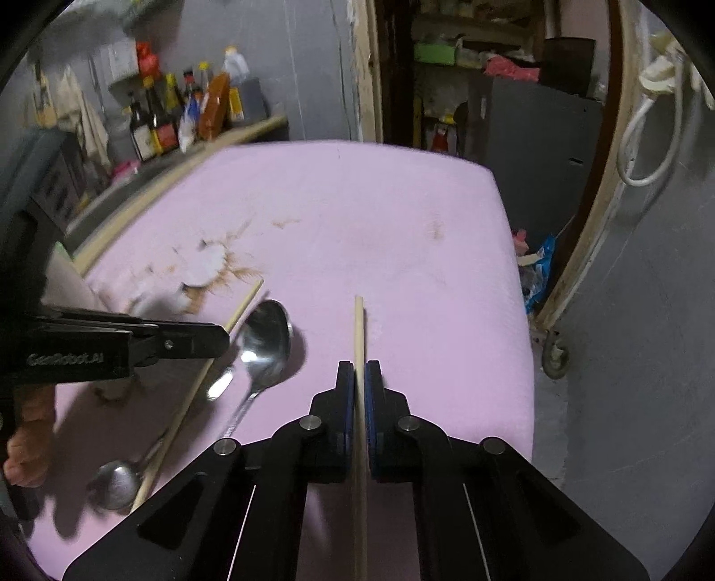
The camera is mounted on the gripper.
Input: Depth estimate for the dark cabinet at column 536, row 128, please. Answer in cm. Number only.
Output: 68.1
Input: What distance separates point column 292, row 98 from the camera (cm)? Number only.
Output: 58.4
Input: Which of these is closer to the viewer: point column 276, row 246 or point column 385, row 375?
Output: point column 385, row 375
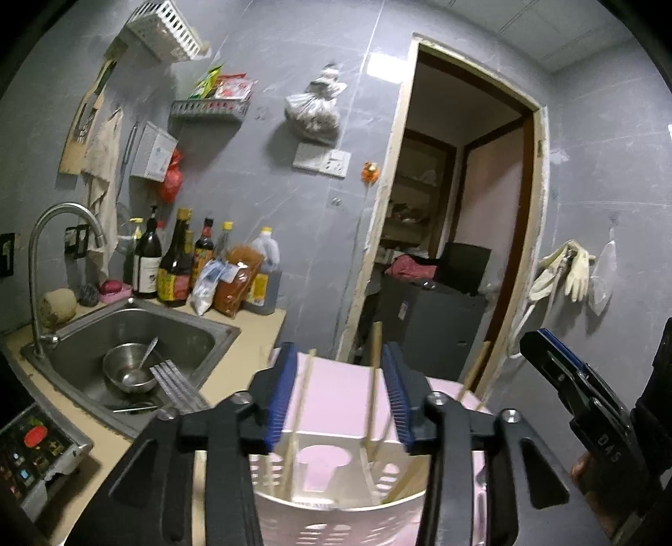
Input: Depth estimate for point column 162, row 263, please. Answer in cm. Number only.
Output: 57.6
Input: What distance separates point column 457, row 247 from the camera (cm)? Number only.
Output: 158.5
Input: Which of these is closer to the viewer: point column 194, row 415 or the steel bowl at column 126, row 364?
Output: point column 194, row 415
